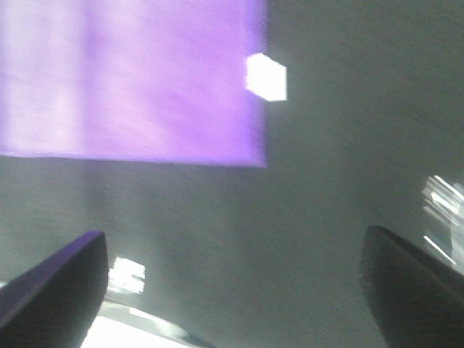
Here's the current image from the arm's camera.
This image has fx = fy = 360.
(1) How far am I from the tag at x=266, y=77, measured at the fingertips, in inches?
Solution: 7.4
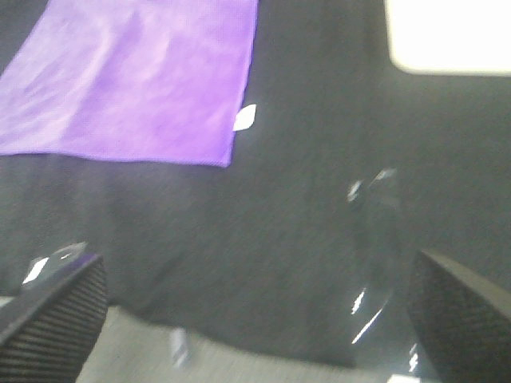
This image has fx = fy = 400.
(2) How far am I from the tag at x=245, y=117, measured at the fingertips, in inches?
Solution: 13.3
